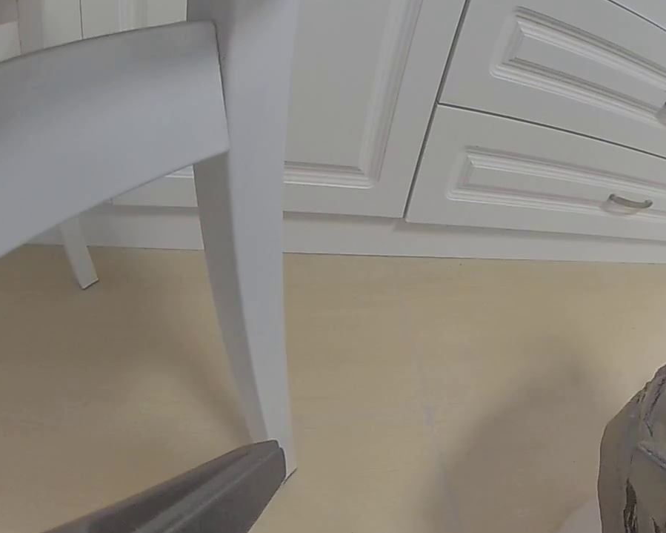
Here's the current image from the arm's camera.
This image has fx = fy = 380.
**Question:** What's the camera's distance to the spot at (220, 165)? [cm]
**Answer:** ~13.1 cm

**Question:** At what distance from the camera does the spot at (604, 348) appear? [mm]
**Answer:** ~497 mm

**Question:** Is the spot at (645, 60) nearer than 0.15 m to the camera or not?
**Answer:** no

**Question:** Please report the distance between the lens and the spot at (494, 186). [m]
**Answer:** ~0.509 m

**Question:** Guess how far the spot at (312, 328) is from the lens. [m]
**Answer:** ~0.507 m

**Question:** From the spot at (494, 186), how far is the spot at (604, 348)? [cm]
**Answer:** ~32.0 cm

